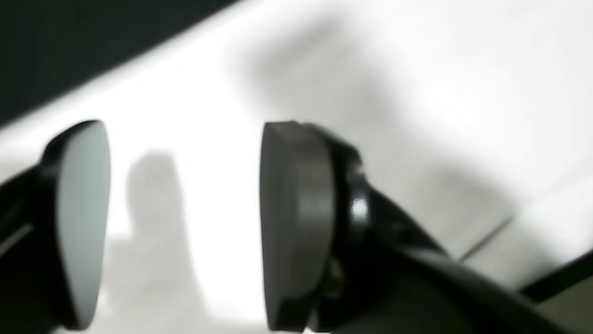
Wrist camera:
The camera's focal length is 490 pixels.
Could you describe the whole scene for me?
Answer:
Two dark gripper fingers with grey faces reach in from the lower part of the view, in front of a bright white surface with soft grey shadows. A very dark area fills the upper left corner, and another dark edge shows at the lower right. The whole picture is quite blurry.
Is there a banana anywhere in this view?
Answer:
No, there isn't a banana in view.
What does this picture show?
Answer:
It shows a blurry close-up of a gripper's dark fingers in front of a bright white surface.
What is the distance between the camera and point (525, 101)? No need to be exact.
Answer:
26 cm
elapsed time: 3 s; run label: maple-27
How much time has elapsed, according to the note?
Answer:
3 seconds
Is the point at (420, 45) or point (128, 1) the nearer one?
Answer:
Point (128, 1)
